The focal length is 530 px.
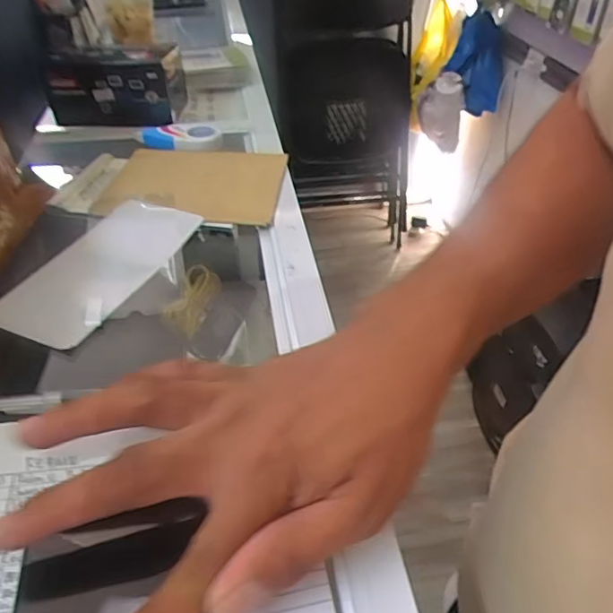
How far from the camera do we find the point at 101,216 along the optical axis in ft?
1.442

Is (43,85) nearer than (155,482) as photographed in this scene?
No

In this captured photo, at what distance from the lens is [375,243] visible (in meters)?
2.251

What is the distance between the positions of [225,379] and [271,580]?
0.086 metres

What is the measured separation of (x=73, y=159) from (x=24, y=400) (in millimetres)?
372

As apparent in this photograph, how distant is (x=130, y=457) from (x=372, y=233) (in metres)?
2.134

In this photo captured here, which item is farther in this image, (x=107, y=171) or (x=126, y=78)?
(x=126, y=78)

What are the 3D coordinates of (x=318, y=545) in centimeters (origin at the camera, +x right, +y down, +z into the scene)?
(0.5, 9.0, 19.8)

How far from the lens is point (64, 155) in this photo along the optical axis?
568 millimetres

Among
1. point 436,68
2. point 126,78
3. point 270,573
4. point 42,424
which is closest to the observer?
point 270,573

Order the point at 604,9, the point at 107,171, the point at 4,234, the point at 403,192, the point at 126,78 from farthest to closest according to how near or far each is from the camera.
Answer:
the point at 403,192 > the point at 604,9 > the point at 126,78 > the point at 107,171 > the point at 4,234

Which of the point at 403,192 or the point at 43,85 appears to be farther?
the point at 403,192

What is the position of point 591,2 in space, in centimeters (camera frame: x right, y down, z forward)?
(62.8, -67.0, 116.2)

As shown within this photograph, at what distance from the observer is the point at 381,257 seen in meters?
2.194

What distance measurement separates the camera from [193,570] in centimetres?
19.5

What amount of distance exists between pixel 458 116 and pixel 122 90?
4.785 feet

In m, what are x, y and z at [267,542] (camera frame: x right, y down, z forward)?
(-0.015, 0.088, 0.197)

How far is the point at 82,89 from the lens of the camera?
550 mm

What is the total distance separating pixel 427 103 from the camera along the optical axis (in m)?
1.714

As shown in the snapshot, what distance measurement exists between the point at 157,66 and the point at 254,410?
1.481 feet

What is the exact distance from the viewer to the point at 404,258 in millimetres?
2182

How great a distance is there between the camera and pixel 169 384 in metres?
0.232

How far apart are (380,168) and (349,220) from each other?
27.4 cm
